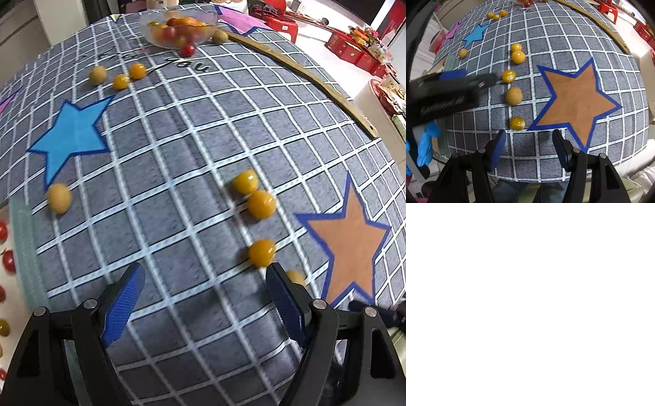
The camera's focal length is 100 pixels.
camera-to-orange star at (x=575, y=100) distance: 5.3 in.
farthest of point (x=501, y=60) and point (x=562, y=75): Point (x=501, y=60).
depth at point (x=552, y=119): 5.3 in.
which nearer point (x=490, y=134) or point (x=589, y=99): Point (x=589, y=99).
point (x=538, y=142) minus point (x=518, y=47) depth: -0.9 in.
